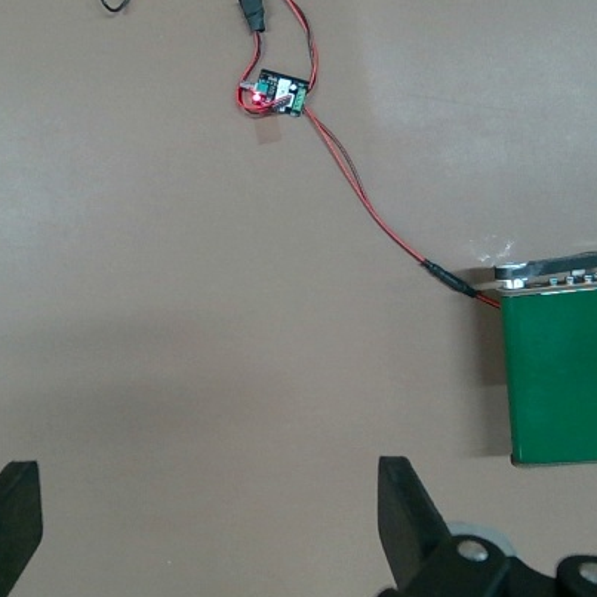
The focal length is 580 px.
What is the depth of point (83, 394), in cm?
61.0
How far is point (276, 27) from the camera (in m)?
0.559
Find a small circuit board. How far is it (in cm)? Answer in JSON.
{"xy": [276, 86], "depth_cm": 55.2}
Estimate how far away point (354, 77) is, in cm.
55.5
